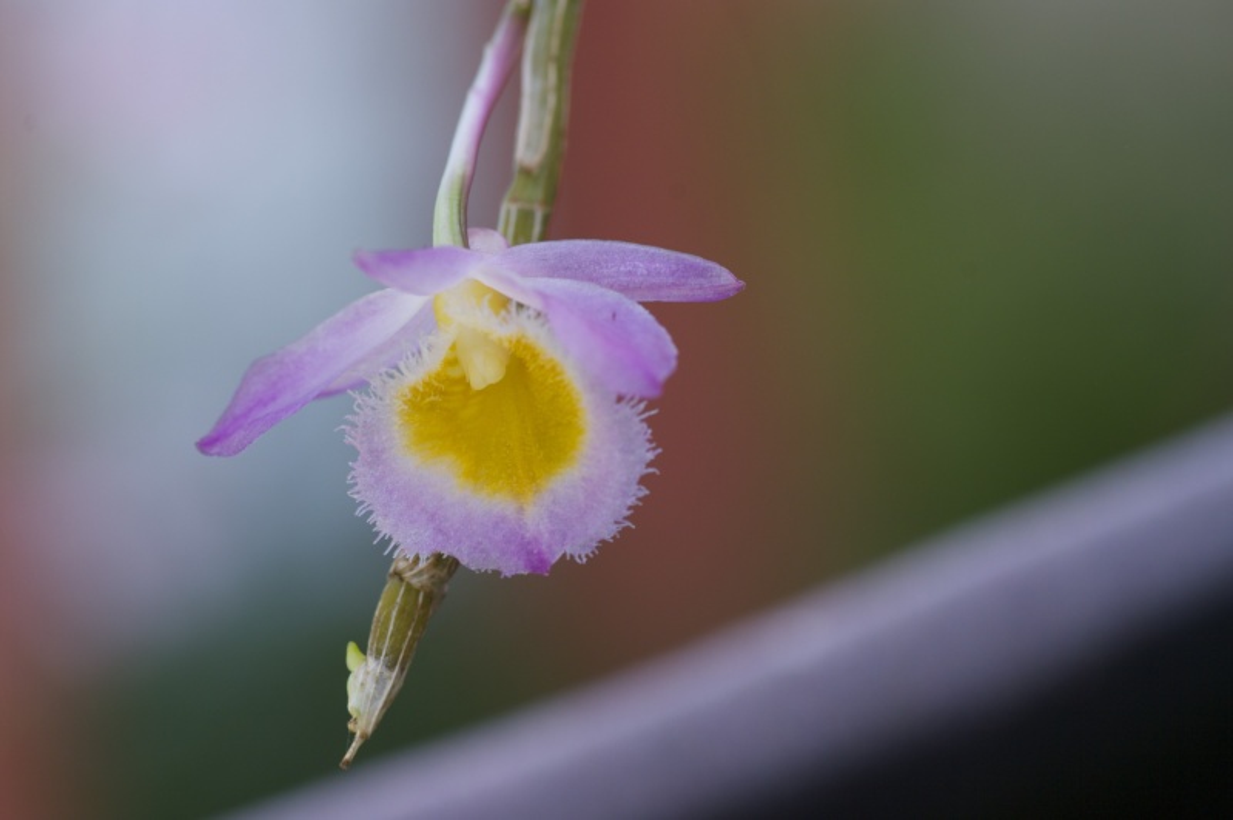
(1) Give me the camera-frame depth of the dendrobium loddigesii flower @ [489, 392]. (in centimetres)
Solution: About 15.1 centimetres
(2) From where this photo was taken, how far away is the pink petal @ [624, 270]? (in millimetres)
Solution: About 147 millimetres
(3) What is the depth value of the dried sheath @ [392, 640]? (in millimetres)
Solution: About 141 millimetres
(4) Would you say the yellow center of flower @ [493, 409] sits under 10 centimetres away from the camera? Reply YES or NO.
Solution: NO
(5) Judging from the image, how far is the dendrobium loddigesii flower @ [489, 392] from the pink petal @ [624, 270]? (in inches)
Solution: About 0.6 inches
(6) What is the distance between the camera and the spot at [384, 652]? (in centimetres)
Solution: About 14.2 centimetres
